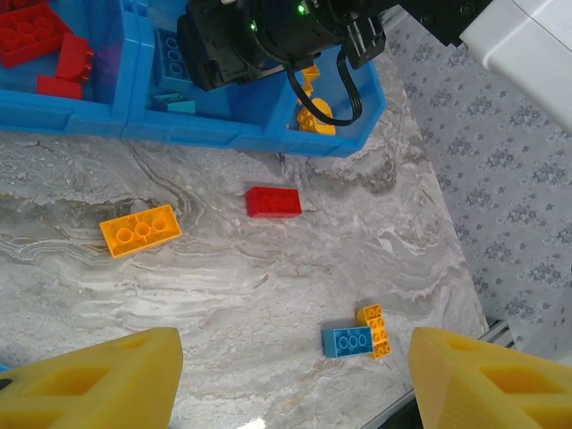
(1) After rotating the photo 90 degrees clockwise, is the red brick at <274, 202> lower or higher than the orange brick at <139, 229>?
Solution: lower
(2) Poking the orange brick at <139, 229> so it drifts toward the red brick at <274, 202>: right or left side, as the camera sees it?
Solution: left
